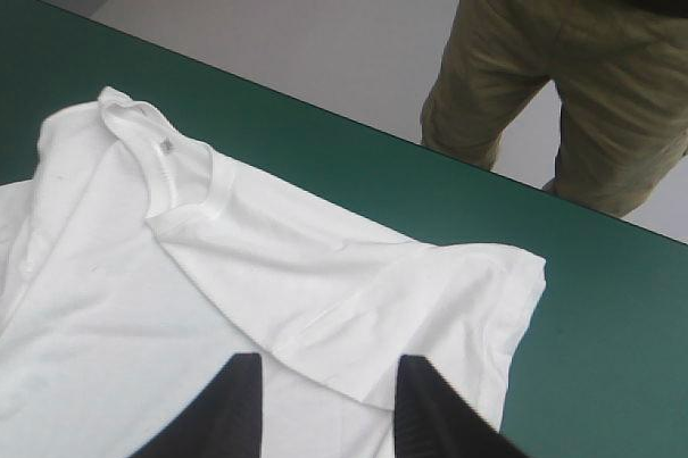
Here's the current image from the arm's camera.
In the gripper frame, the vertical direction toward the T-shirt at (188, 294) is down.
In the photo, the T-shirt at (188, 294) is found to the left of the gripper.
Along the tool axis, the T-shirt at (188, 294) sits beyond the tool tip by 14.5 in.
